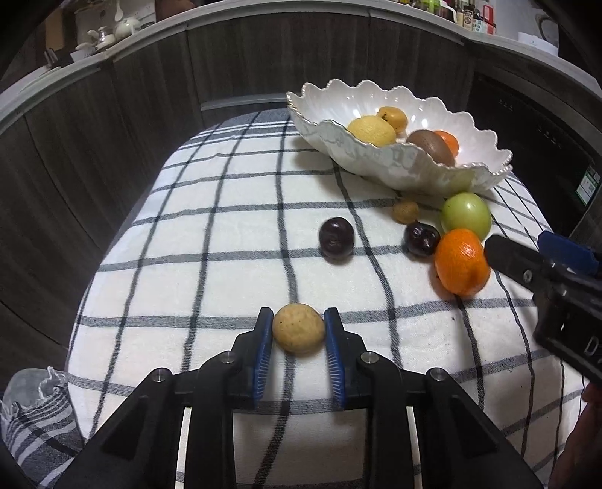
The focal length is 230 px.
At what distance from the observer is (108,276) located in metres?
0.153

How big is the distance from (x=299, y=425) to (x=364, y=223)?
0.155 m

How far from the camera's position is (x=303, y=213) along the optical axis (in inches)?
7.63

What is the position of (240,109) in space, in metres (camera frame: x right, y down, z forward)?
(-0.205, -0.522, 0.689)

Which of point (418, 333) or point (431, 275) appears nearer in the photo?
point (418, 333)

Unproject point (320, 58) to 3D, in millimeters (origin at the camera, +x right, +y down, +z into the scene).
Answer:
(71, -632, 537)

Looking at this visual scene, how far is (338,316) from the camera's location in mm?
111

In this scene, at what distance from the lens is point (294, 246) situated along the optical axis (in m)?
0.171

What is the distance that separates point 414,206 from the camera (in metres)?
0.175

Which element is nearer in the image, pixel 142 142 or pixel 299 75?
pixel 299 75

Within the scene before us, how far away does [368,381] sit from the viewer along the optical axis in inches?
2.60

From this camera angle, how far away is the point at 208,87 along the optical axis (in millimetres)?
610

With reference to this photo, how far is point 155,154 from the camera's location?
31.82 inches

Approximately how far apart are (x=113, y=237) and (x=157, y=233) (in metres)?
0.838

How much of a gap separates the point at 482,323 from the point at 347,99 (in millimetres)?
348

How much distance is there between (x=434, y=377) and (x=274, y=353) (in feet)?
0.286

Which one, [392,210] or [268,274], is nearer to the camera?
[268,274]

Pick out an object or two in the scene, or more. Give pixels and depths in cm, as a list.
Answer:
- loose orange (461,261): 12.0 cm
- checked cloth (211,233): 18.0 cm
- small tan fruit (298,327): 10.3 cm
